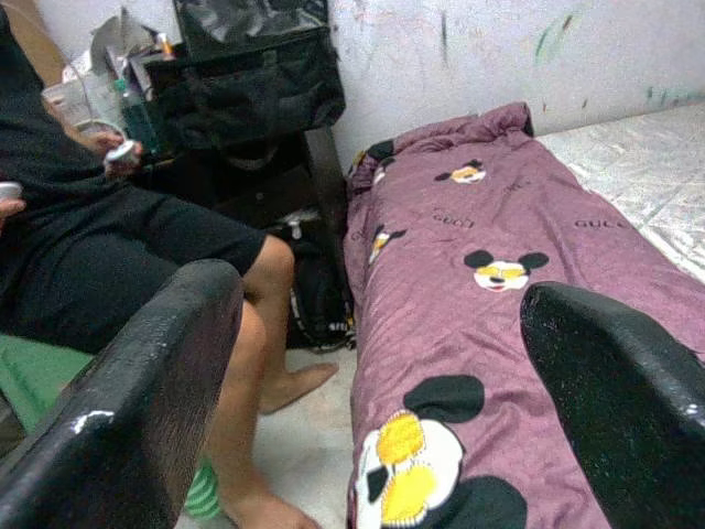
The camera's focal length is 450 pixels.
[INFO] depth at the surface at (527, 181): 40 inches.
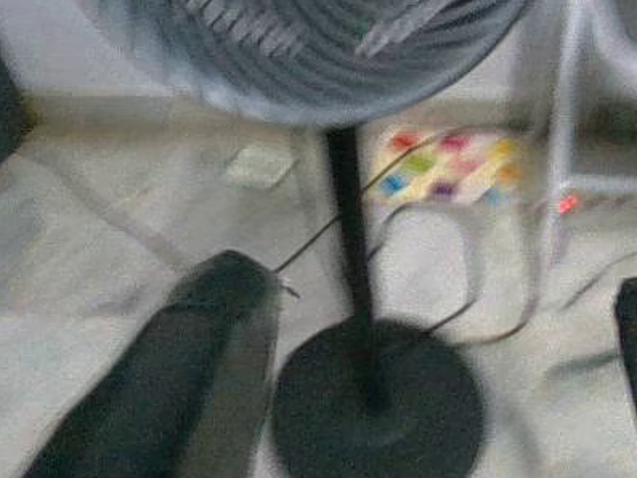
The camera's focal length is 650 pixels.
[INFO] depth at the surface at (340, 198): 22 inches.
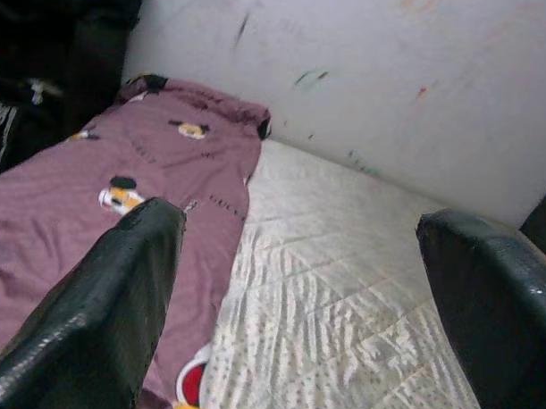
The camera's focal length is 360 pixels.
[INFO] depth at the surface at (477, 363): 3 inches.
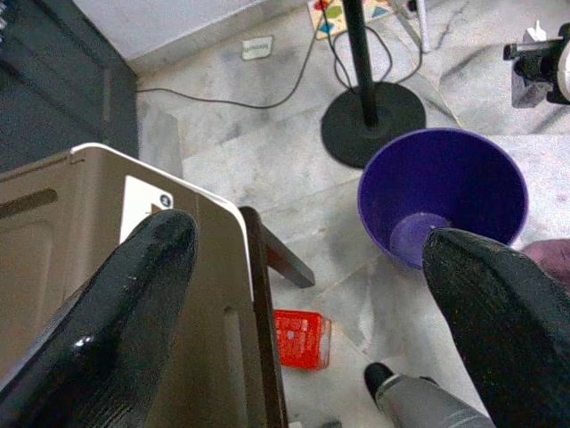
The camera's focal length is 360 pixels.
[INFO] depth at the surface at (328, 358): 32 inches.
